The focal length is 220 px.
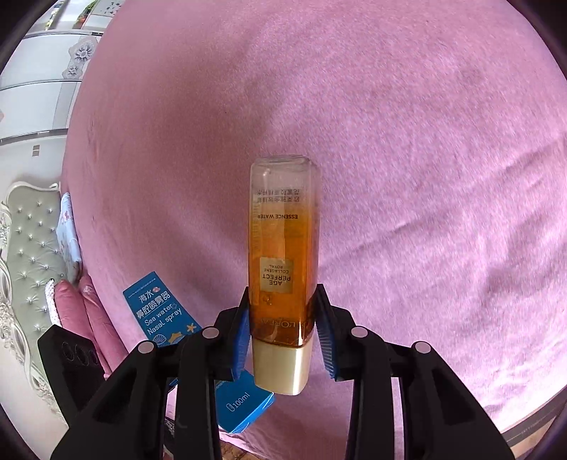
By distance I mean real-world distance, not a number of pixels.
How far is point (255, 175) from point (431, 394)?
0.375ft

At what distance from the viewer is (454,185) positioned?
0.322ft

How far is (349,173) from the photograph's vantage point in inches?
5.15

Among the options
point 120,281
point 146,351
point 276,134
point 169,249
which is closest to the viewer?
point 146,351

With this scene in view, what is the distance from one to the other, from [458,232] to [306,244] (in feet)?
0.325

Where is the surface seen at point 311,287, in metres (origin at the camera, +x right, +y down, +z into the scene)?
(0.014, 0.025, 0.104)

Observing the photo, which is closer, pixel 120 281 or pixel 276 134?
pixel 276 134

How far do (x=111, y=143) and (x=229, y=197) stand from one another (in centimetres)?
37.6

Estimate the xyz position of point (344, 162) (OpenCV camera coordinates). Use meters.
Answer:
(0.040, -0.048, 0.131)

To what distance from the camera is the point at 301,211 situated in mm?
95

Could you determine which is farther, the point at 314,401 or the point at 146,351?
the point at 314,401

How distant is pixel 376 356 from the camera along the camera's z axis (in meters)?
0.062

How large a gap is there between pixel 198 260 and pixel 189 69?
0.224 meters

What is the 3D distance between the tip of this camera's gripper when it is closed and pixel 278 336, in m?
0.030

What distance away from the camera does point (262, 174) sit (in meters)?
0.098

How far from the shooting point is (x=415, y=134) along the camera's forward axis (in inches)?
4.04

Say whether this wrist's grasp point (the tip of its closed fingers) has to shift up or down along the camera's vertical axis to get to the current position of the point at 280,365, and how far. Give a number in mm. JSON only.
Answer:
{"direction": "down", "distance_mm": 33}

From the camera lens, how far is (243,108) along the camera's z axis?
0.516 ft

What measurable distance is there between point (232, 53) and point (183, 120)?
9.0cm

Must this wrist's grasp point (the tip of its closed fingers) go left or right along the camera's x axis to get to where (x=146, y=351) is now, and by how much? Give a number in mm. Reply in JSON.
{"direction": "left", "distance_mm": 53}

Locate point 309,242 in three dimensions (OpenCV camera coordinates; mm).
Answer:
(12, 2, 96)

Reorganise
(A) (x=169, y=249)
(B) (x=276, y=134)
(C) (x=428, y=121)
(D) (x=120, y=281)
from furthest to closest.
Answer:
(D) (x=120, y=281)
(A) (x=169, y=249)
(B) (x=276, y=134)
(C) (x=428, y=121)

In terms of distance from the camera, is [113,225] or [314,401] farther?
[113,225]

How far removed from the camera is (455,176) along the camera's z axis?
0.096 m

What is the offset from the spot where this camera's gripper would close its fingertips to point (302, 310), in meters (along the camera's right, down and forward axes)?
(0.008, -0.002, -0.031)

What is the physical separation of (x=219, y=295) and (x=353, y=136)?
197 mm

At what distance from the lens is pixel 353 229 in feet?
0.453
